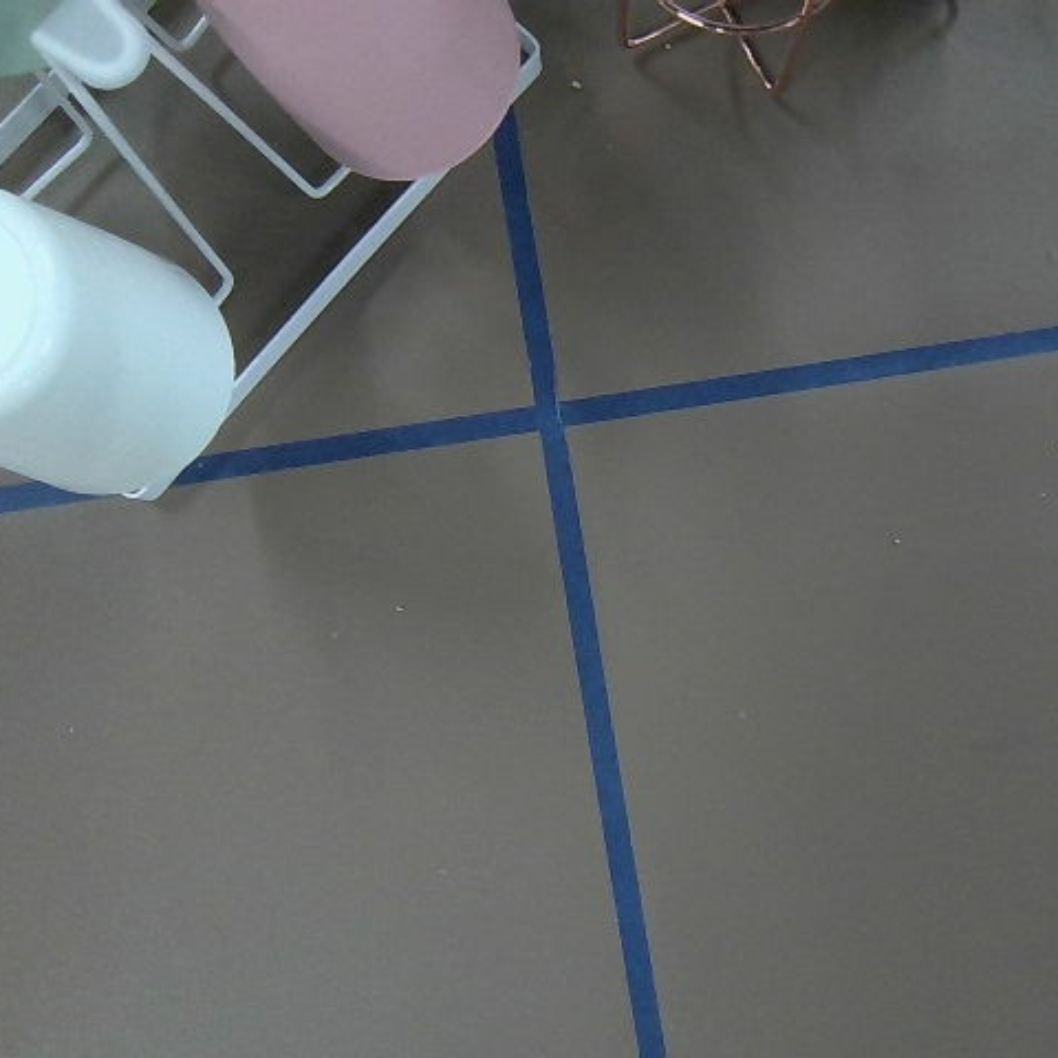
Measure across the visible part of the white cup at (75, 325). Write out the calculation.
Real span ≈ 6.5 cm
Edge pixels: (17, 473), (112, 235)
Span in pixels = √((112 - 17)² + (473 - 235)²) = 256 px
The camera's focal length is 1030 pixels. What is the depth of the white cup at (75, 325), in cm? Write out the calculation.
Distance from the camera = focal length × real span / span in pixels = 1030 × 6.5 / 256 = 26.2 cm
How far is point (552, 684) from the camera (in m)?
0.388
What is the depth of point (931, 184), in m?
0.404
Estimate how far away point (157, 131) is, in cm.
38.7
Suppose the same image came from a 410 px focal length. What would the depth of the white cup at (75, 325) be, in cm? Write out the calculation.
Distance from the camera = focal length × real span / span in pixels = 410 × 6.5 / 256 = 10.4 cm
